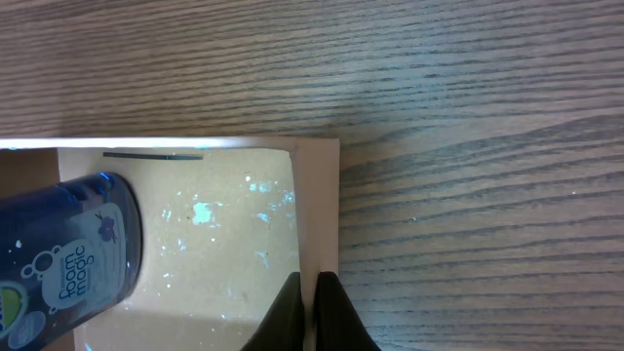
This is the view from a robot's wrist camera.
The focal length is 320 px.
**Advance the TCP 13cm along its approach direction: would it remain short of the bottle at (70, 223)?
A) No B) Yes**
A

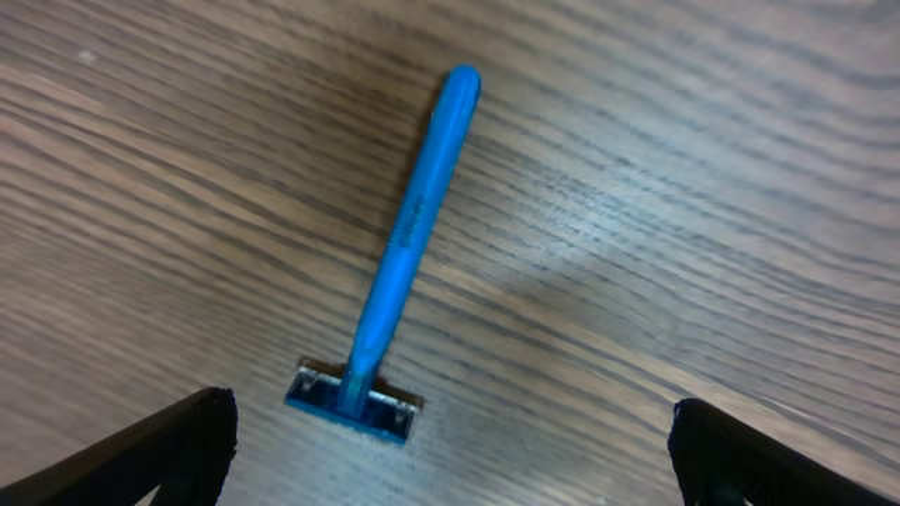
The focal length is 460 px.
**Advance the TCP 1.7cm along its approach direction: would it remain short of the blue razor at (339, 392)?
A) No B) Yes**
B

